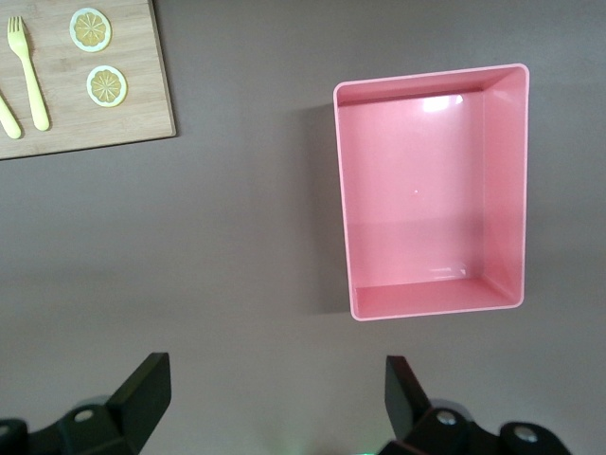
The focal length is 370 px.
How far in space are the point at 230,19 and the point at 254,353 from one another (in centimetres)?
53.6

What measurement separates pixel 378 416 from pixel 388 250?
1.015ft

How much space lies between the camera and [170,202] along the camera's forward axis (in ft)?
1.943

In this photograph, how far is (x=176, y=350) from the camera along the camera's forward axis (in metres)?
0.644

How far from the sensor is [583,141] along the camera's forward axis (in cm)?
55.3

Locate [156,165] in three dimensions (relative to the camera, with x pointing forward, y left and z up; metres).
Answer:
(0.582, 0.237, 0.101)

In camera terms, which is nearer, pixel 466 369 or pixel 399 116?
pixel 399 116

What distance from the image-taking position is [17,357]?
2.152 ft

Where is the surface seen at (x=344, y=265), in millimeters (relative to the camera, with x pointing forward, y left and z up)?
(605, -64, -61)

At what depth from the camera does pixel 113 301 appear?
629 millimetres

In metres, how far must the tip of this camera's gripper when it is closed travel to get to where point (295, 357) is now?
0.504

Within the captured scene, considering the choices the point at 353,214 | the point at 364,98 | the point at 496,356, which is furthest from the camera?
the point at 496,356

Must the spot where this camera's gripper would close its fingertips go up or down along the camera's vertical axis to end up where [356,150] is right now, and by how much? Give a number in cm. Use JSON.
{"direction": "up", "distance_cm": 18.2}

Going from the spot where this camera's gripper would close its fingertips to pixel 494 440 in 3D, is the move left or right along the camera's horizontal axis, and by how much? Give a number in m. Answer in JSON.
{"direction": "right", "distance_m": 0.063}

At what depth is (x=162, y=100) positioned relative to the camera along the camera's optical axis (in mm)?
554

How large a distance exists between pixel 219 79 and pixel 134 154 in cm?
17.9

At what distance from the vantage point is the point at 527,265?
0.594 m

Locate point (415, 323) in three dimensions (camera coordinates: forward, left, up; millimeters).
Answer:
(621, -186, -161)

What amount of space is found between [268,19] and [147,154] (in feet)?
0.905

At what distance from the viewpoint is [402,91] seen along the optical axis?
0.519 metres

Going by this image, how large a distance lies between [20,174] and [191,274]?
31.9cm

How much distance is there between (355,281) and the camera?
61.1cm

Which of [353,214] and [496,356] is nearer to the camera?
[353,214]

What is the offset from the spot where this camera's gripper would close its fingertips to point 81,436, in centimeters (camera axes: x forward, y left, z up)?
(-6.8, 4.8, 0.5)

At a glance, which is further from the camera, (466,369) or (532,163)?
(466,369)

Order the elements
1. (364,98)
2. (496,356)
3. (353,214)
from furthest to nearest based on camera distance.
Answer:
(496,356) > (353,214) > (364,98)

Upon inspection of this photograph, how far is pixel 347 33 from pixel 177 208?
0.373 meters
